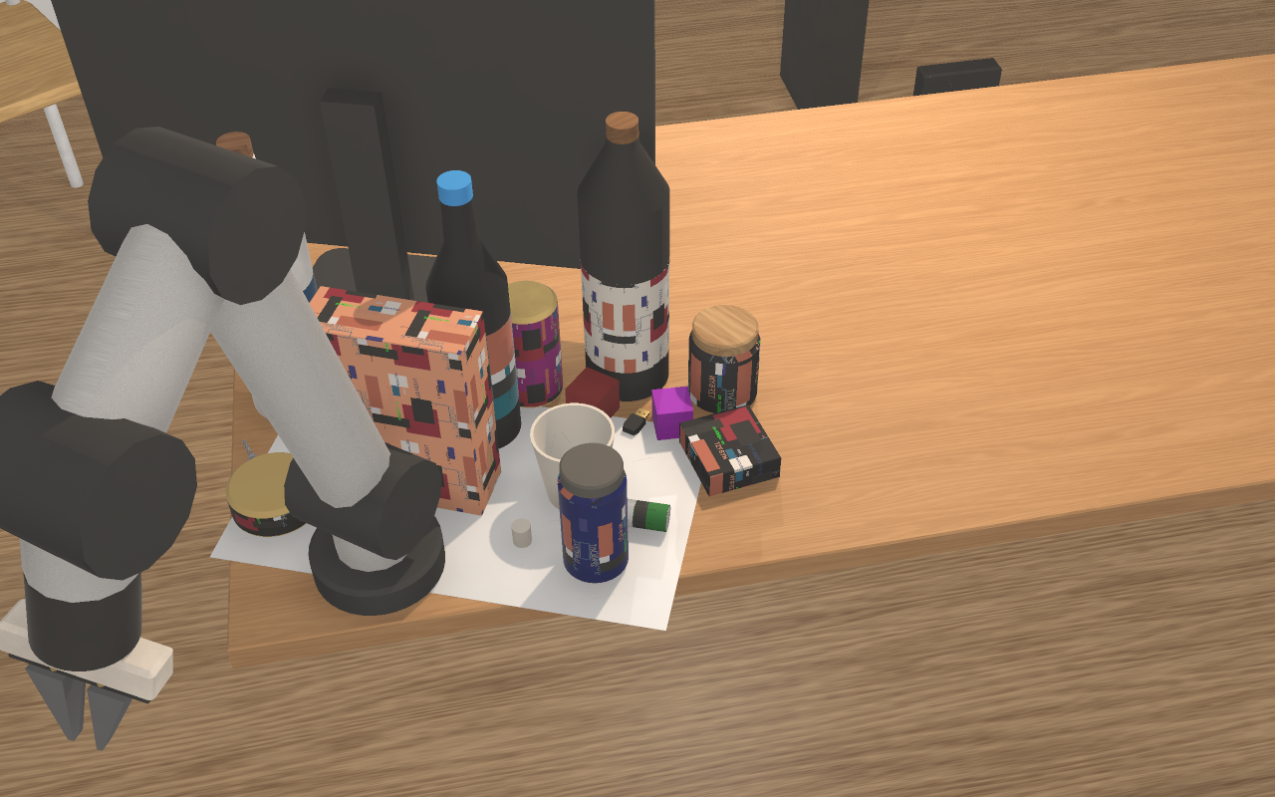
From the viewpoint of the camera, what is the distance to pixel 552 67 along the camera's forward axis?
129.5 cm

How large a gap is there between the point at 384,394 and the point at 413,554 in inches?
5.77

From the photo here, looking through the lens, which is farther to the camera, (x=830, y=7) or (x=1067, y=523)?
(x=830, y=7)

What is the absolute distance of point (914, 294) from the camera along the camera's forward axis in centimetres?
155.1

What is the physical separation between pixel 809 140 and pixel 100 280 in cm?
179.8

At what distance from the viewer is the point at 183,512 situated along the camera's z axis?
853 mm

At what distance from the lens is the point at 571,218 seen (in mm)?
1414

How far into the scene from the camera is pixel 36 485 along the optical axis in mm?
787

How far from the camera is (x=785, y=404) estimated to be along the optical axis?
1.423 metres

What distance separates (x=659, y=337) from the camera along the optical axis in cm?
138.9

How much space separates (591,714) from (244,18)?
1226 millimetres

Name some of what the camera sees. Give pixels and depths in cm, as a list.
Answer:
- box [421,384]: 120.9 cm
- USB stick [636,421]: 139.4 cm

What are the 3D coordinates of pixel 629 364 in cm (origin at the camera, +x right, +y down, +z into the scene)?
(-0.9, -3.5, 139.3)

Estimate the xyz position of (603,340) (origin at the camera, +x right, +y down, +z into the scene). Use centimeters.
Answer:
(-3.5, -5.9, 137.9)

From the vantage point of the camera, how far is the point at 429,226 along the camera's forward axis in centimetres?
145.2

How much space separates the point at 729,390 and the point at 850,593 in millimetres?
1018

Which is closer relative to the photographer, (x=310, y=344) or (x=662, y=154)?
(x=310, y=344)

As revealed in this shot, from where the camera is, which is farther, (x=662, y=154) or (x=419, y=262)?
(x=662, y=154)
